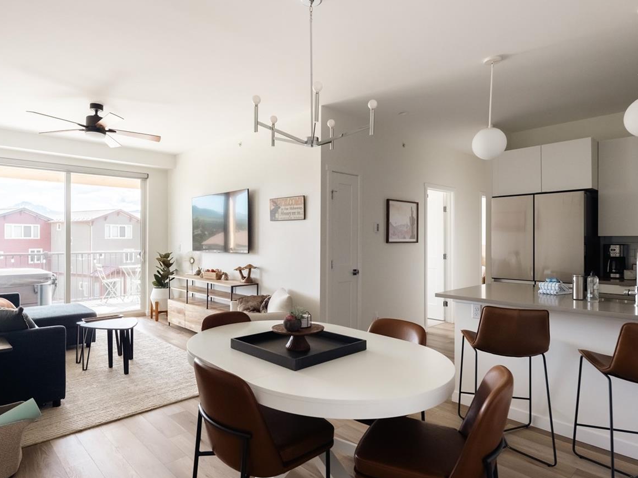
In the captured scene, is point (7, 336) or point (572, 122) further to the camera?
point (572, 122)

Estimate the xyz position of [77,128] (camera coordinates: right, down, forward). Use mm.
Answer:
(-2938, -1344, 4793)

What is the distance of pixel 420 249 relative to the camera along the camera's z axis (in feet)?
19.0

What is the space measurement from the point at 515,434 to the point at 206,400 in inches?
91.2

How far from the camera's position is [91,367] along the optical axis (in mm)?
3955

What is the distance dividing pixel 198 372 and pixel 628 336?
2163mm

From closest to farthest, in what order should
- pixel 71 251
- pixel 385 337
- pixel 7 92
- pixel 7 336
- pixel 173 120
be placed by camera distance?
pixel 385 337, pixel 7 336, pixel 7 92, pixel 173 120, pixel 71 251

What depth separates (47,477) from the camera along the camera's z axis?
7.10 ft

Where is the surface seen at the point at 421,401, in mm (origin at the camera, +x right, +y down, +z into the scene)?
(354, 572, 1486)

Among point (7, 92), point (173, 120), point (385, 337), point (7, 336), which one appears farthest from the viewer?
point (173, 120)

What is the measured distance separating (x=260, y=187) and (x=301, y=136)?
913mm

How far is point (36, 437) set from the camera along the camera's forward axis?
256cm

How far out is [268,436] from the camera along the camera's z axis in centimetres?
151

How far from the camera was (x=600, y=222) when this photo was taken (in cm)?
458

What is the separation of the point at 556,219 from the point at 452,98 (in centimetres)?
170

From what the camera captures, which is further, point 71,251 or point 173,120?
point 71,251

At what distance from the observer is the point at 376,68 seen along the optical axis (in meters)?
3.40

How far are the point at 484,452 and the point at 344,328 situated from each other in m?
1.13

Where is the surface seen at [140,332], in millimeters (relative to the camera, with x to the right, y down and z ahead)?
(-2414, 1264, 5394)

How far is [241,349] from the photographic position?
2.00 meters

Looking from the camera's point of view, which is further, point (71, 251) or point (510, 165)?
point (71, 251)

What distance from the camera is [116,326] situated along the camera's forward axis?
377cm

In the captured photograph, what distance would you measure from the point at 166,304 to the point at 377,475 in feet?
17.9
